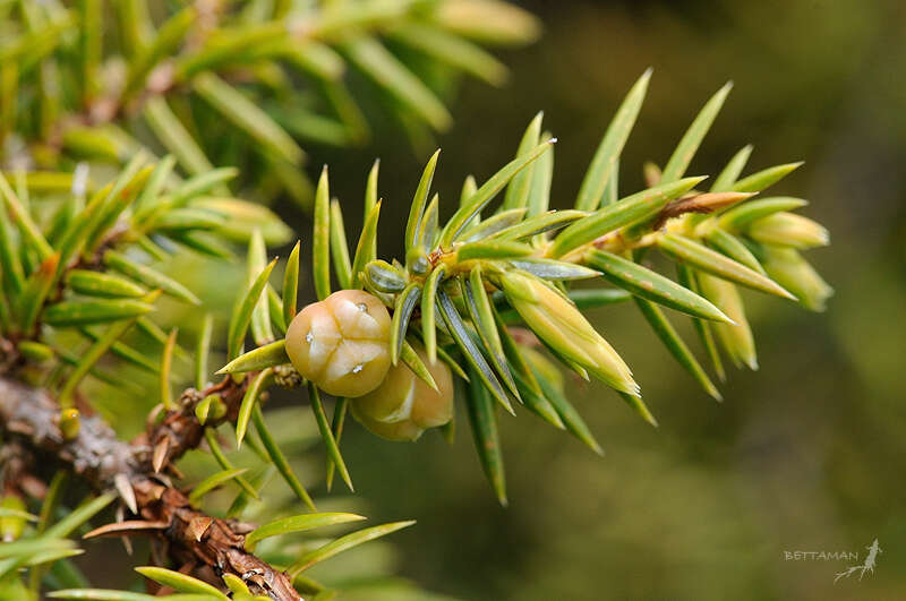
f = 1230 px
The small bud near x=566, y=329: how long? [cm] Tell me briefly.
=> About 1.1 cm, I think.
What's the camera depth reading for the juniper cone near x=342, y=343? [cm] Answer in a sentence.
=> The juniper cone near x=342, y=343 sits about 7.8 cm away.
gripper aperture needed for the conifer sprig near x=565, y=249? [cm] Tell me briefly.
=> 2.3 cm or so.
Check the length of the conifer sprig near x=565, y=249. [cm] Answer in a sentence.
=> I'd put the conifer sprig near x=565, y=249 at 4.2 cm.
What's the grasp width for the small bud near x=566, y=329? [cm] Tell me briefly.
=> 0.3 cm, roughly.
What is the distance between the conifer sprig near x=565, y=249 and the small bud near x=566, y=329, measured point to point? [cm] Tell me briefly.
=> Straight line: 0.8 cm.
